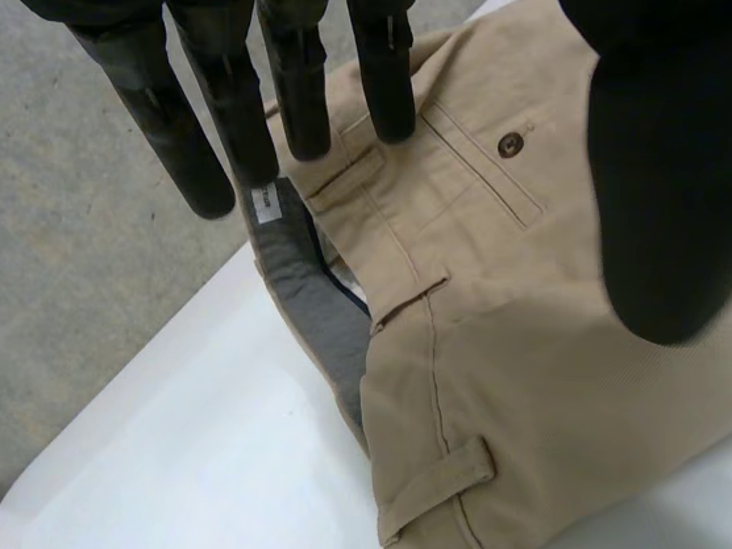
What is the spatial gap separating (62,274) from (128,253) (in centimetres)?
7.1

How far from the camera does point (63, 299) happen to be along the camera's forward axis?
590mm

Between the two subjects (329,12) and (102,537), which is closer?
(102,537)

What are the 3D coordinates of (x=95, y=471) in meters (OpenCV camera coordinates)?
(-0.251, 0.183, 0.482)

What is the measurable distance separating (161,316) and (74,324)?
0.092 meters

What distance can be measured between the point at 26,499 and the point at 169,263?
0.937ft

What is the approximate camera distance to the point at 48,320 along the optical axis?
0.587 metres

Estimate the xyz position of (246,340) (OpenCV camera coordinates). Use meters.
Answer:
(-0.107, 0.060, 0.469)

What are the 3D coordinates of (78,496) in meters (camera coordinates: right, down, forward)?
(-0.259, 0.201, 0.468)

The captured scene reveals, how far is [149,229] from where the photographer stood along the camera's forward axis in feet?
2.019

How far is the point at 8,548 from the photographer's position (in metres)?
0.486

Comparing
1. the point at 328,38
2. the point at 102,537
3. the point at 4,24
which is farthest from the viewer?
the point at 328,38

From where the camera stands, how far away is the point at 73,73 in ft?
1.821

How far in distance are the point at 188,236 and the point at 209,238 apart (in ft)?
0.081

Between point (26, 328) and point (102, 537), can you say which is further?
point (26, 328)

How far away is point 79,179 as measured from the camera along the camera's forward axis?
576 mm

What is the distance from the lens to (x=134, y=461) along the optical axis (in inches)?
17.55

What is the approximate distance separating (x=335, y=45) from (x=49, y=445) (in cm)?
59.4

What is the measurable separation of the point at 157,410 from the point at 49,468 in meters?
0.179

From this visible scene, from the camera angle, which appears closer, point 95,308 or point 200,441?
point 200,441

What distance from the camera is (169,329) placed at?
615 mm

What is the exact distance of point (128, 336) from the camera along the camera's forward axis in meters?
0.626

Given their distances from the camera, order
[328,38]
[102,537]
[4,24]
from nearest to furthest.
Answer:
1. [102,537]
2. [4,24]
3. [328,38]
